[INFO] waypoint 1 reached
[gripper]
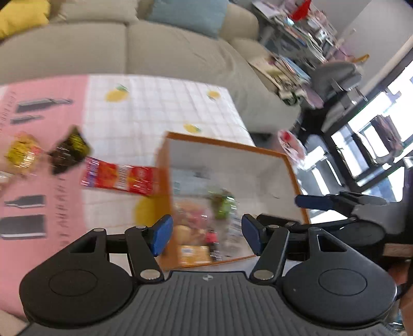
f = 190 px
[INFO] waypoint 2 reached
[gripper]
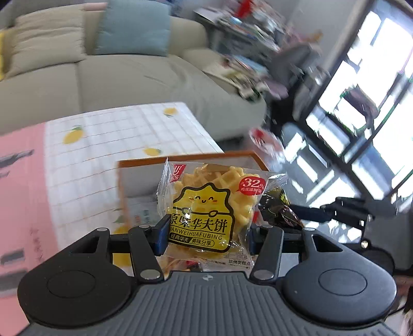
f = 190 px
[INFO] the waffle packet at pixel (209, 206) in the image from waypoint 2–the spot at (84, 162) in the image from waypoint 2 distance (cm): 37.3
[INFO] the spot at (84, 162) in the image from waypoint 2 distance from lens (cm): 36.8
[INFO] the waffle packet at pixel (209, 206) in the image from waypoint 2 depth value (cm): 12.2
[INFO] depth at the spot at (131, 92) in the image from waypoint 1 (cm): 46.4
